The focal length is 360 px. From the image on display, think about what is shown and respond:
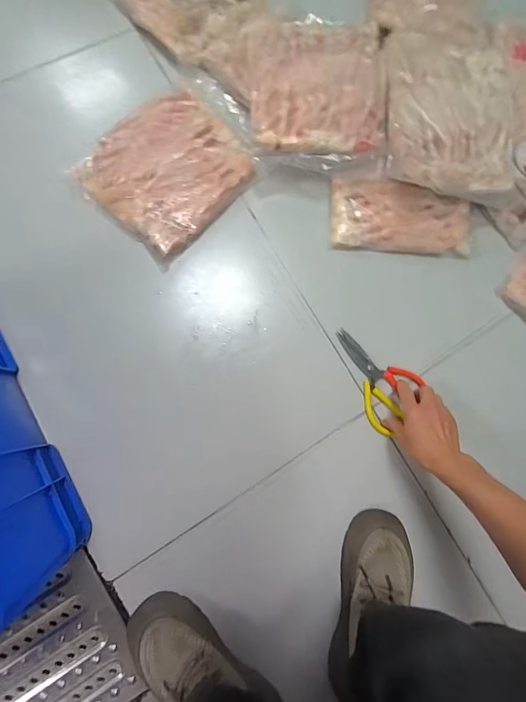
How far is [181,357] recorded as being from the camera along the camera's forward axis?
23.80 inches

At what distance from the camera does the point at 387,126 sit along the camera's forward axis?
612 mm

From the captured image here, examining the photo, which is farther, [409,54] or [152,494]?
[409,54]

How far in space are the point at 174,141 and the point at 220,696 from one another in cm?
75.0

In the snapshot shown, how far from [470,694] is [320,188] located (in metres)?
0.67

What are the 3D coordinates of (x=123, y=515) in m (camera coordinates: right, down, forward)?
(-0.217, 0.255, 0.554)

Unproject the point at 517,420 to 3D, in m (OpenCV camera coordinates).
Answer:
(0.482, 0.132, 0.673)

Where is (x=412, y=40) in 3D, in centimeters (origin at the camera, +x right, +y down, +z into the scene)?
(26.9, -55.8, 64.1)

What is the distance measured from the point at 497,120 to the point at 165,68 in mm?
598

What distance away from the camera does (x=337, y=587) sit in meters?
0.58

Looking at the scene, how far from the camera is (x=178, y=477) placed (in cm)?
58.8

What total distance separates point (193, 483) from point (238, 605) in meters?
0.20

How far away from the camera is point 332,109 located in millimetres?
601

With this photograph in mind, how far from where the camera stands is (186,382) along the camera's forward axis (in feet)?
1.99

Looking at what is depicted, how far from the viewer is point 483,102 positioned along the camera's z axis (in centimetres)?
61.7

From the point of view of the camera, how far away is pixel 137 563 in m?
0.55

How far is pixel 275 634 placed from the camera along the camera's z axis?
22.03 inches

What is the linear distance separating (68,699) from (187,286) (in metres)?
0.64

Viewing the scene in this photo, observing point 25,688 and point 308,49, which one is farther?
point 308,49

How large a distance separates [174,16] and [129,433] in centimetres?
73.8
